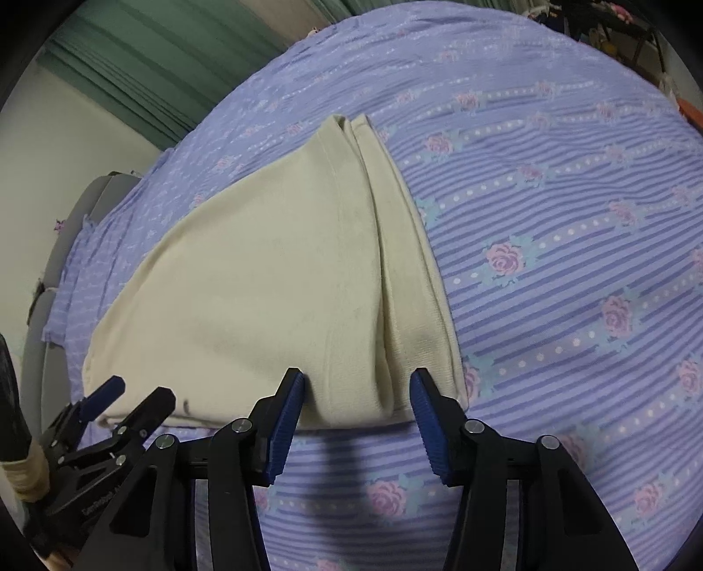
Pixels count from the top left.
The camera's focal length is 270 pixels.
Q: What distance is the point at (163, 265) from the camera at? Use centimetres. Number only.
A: 28.9
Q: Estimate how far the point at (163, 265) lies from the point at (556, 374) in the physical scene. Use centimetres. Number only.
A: 39.9
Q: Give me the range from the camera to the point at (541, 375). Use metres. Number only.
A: 0.094
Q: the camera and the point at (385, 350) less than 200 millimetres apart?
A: yes
